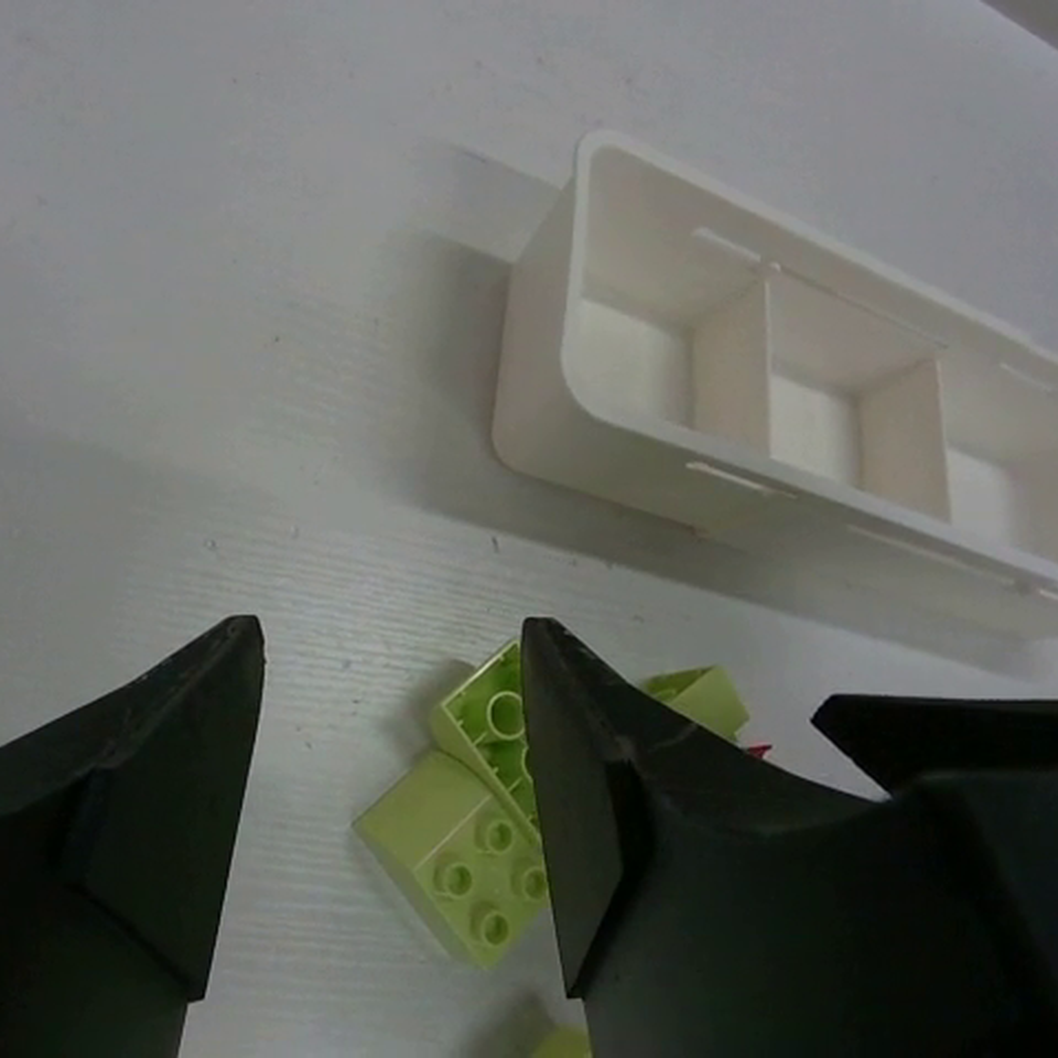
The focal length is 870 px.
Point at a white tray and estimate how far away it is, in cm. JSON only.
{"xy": [719, 373], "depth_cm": 31.0}
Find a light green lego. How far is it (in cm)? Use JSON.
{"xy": [439, 832], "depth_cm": 22.5}
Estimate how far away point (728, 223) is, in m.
0.279
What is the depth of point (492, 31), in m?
0.338
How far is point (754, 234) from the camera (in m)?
0.282
